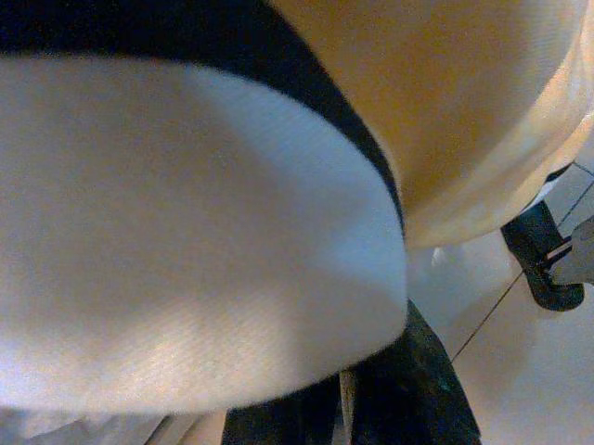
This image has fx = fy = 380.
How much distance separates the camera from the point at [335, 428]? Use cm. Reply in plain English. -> In camera coordinates, the point at [335, 428] has a depth of 7.6 cm.
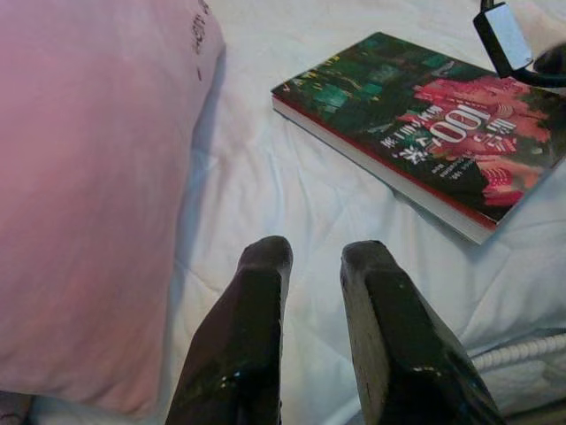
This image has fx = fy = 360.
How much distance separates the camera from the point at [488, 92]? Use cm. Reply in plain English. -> In camera coordinates, the point at [488, 92] has a depth of 27.1 cm.
